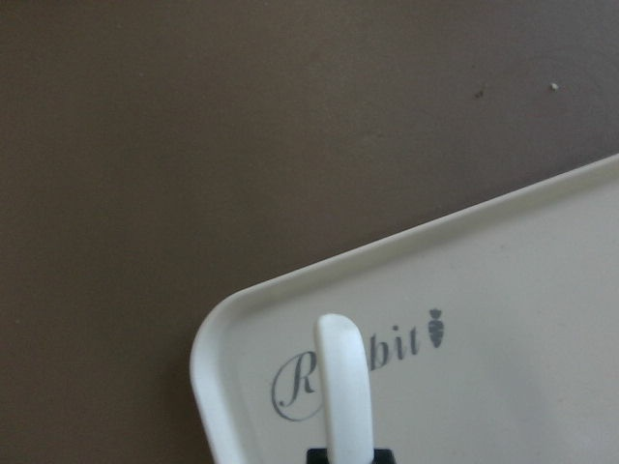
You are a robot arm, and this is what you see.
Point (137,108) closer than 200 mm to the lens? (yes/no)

no

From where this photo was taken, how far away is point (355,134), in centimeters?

23.1

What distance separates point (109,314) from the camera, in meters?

0.223

